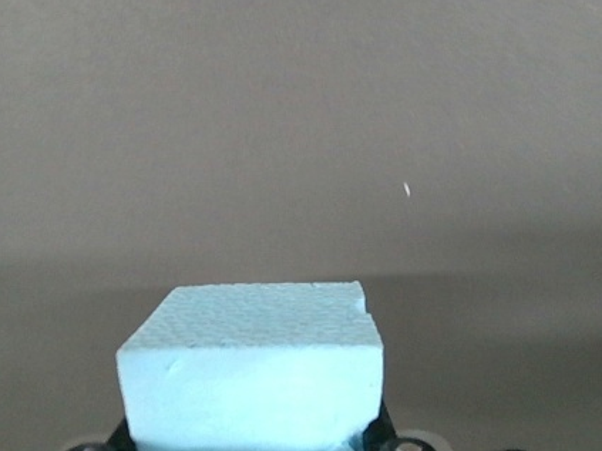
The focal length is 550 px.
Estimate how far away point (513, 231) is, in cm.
25.0
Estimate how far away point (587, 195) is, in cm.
24.6
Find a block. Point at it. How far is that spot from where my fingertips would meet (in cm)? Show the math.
Where the fingertips would meet: at (264, 428), depth: about 16.4 cm
Block: at (252, 383), depth: about 11.4 cm
Ahead = object depth - fingertip depth = 11.4 - 16.4 = -5.0 cm
Right of the fingertips: about 0.1 cm
Down from the fingertips: about -2.8 cm
Straight-line distance = sqrt(ahead^2 + right^2 + down^2) = sqrt((-5.0)^2 + 0.1^2 + (-2.8)^2) = 5.7 cm
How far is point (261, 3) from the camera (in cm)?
23.4
